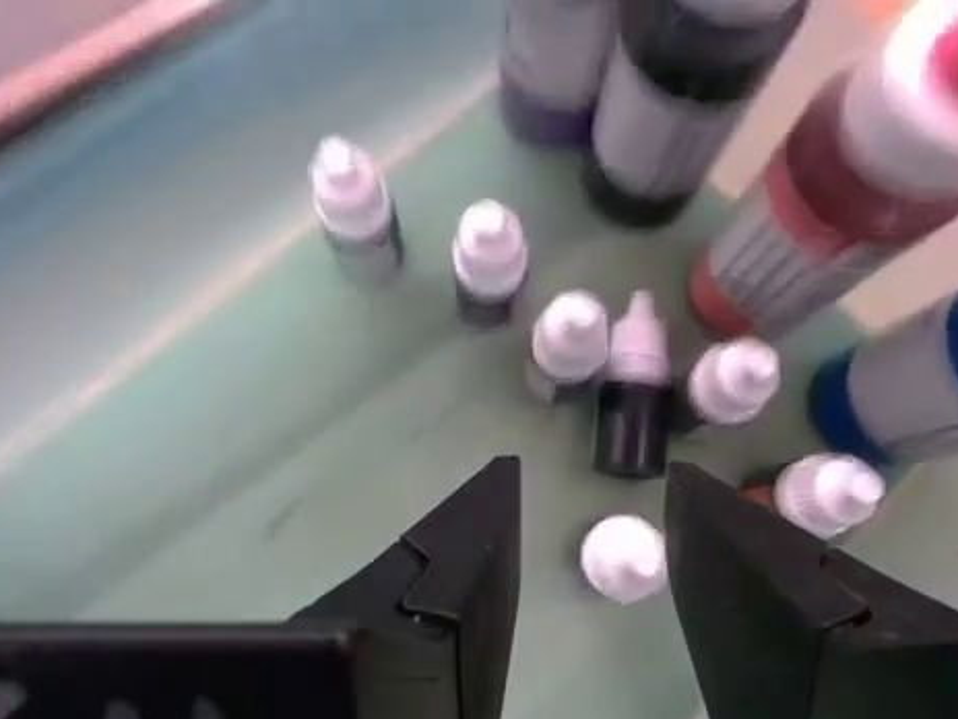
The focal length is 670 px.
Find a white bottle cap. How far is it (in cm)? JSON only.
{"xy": [831, 488], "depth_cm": 14.3}
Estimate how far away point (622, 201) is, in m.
0.19
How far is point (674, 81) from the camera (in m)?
0.14
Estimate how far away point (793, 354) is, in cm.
19.5
